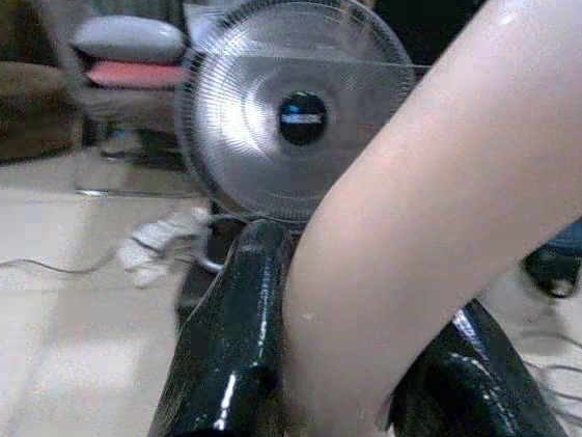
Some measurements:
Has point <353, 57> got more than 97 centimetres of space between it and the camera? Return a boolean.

False

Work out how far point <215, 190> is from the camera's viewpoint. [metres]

About 0.764 metres.

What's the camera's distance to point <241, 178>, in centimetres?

About 74.9 centimetres.

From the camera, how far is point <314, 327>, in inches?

About 2.4 inches.

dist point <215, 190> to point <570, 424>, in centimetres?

About 89.0 centimetres.

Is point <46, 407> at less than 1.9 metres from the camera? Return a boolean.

True

